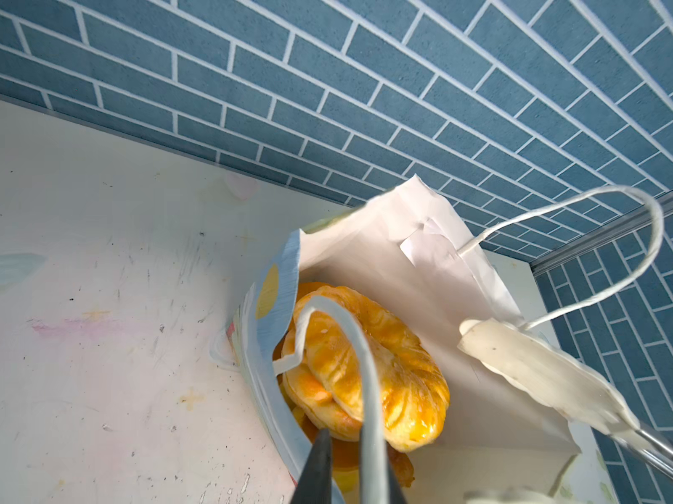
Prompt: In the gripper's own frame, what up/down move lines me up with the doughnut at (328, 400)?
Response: down 5.8 centimeters

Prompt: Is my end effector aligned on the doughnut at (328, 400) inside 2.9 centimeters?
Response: no

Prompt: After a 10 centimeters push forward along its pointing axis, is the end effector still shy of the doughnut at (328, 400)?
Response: no

